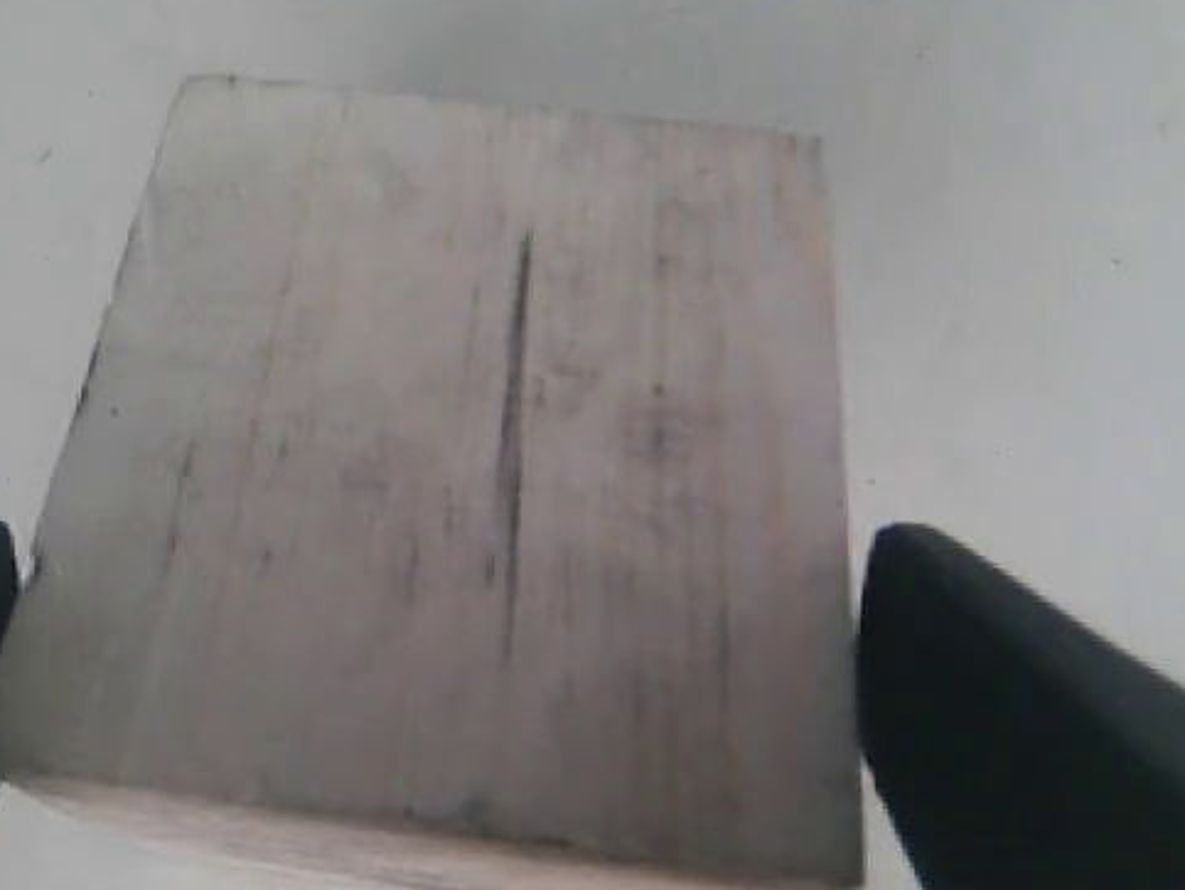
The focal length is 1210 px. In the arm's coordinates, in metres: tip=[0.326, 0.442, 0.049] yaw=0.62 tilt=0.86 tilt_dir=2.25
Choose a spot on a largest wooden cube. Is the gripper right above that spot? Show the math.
Largest wooden cube: pixel (468, 443)
Spot straight below the gripper: (433, 592)
Error right in the image ≈ 0.003 m
Error up in the image ≈ 0.013 m
Image right, in the arm's axes = (cos(yaw), sin(yaw)) = (cos(0.62), sin(0.62)) = (0.814, 0.581)
Image up, in the arm's axes = (-sin(yaw), cos(yaw)) = (-0.581, 0.814)
Move = error right · image right + error up · image up = 0.003 · (0.814, 0.581) + 0.013 · (-0.581, 0.814) = (-0.005, 0.012) m
Target = tip + move = (0.326, 0.442) + (-0.005, 0.012) = (0.321, 0.454) m
Length of the move = √((-0.005)² + 0.012²) = 0.013 m
Lined up (within 0.02 m)? 0.013 < 0.02, so yes
